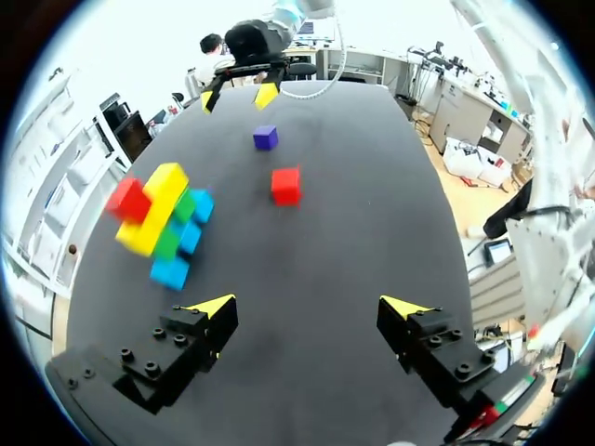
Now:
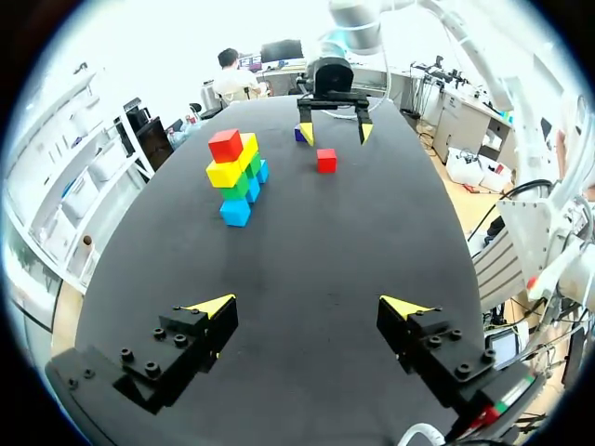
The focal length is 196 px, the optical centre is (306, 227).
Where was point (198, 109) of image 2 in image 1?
[180, 98]
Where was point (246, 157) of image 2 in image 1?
[165, 206]
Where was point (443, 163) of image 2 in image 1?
[440, 154]
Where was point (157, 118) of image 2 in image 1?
[136, 112]
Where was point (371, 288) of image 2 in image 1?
[329, 390]
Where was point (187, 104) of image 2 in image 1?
[170, 94]
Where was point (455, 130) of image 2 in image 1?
[453, 119]
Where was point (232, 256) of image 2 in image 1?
hidden
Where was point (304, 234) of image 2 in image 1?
[247, 312]
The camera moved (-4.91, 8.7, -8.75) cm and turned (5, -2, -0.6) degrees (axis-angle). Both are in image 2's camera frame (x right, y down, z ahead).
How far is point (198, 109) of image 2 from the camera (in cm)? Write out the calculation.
Match in image 1: (180, 98)
Lens distortion: too large to triangulate
Depth by eye: about 169.9 cm
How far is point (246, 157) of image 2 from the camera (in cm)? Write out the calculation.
Match in image 1: (165, 206)
Lens distortion: too large to triangulate
Depth by eye: about 24.7 cm
